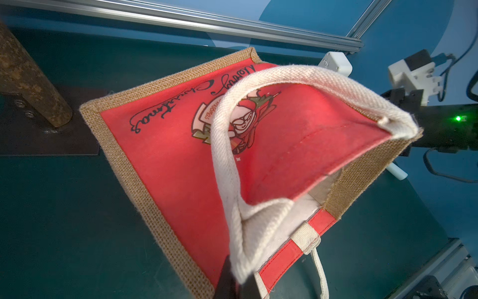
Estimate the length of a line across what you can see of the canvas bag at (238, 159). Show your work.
Real size ≈ 17.2 cm
Endpoints: (144, 219), (359, 84)
Size in pixels = √((359 − 144)² + (219 − 84)²) = 254 px
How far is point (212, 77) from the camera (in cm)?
20.6
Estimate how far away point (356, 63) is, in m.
0.64
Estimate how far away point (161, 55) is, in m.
0.42
